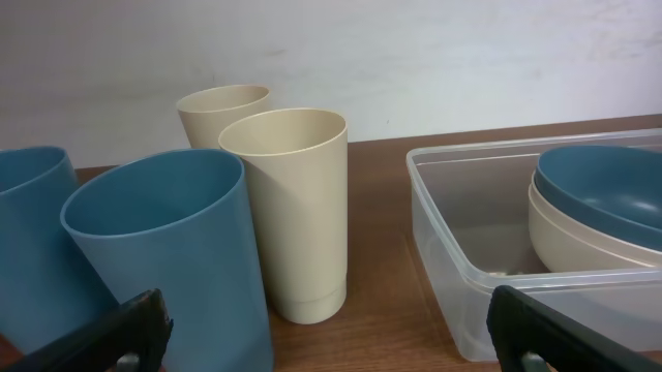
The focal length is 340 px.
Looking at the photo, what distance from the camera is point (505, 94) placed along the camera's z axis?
0.624m

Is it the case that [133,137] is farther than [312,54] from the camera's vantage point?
Yes

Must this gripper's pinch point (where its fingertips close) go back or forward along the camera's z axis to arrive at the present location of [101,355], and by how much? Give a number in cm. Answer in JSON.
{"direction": "back", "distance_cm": 2.7}

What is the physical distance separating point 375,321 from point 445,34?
493 mm

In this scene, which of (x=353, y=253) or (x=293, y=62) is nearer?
(x=353, y=253)

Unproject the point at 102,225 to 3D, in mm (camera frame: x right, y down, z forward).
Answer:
(-144, 24, 208)

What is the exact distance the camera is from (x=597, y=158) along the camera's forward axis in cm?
34.0

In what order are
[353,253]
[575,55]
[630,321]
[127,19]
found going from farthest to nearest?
[575,55]
[127,19]
[353,253]
[630,321]

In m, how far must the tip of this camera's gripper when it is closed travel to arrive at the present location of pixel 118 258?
0.122

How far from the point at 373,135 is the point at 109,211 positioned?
50.1 centimetres

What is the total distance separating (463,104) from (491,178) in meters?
0.314

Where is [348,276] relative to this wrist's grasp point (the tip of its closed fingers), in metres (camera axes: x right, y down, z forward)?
(0.016, 0.057, 0.243)

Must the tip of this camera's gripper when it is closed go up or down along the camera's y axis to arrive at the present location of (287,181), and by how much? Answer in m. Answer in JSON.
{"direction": "up", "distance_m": 0.037}

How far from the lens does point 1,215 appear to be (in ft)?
0.645

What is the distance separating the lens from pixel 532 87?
0.620 metres

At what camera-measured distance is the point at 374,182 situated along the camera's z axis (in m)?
0.497

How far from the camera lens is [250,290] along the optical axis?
0.683 ft

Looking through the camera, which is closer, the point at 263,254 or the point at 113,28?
the point at 263,254

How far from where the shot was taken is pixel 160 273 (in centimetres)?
16.7

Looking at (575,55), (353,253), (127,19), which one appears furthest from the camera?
(575,55)

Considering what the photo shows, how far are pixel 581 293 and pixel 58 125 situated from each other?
2.532 feet

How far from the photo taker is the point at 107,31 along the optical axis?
1.741 ft

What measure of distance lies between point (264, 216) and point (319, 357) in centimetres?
12.4

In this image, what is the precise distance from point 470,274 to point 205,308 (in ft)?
0.521

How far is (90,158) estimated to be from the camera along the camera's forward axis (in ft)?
2.049

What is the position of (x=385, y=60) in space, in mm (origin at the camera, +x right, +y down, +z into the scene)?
(91, -220, 583)

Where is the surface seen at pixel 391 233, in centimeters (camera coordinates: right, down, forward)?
(6.8, 5.4, 39.3)
